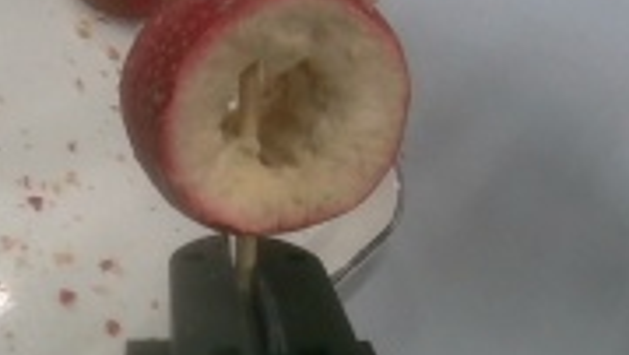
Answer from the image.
Input: how far away is pixel (486, 1) from the camera in this shot
A rough figure will do. Tell me briefly.
Output: I'd estimate 34 centimetres.
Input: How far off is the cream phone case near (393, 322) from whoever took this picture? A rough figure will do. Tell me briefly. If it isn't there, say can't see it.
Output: can't see it
Input: Find a hollowed strawberry and give the pixel. If it isn't there, say can't see it.
Output: (265, 96)
Input: Tell me the distance from the camera to pixel (349, 86). A rough figure will do. Tell me briefly.
Output: Pixel (349, 86) sits about 9 centimetres away.
